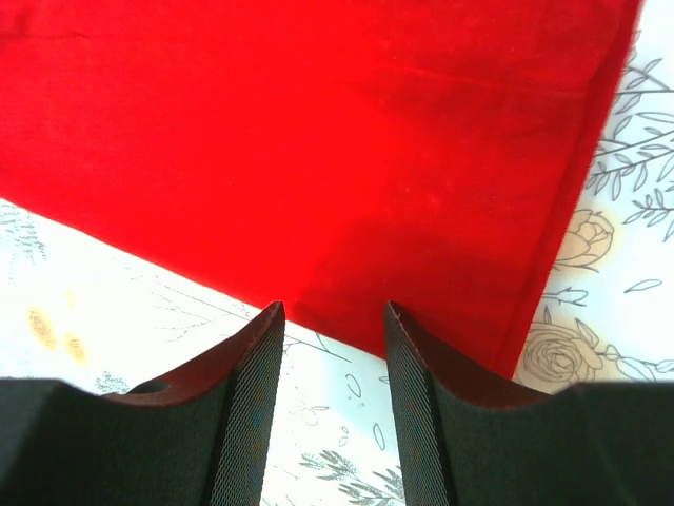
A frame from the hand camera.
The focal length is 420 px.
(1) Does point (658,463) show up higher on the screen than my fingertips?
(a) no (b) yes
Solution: (a) no
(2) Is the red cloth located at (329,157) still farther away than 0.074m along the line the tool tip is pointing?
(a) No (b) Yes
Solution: (a) No
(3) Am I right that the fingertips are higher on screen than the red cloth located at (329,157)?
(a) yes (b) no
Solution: (b) no
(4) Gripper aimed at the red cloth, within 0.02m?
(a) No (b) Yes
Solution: (a) No
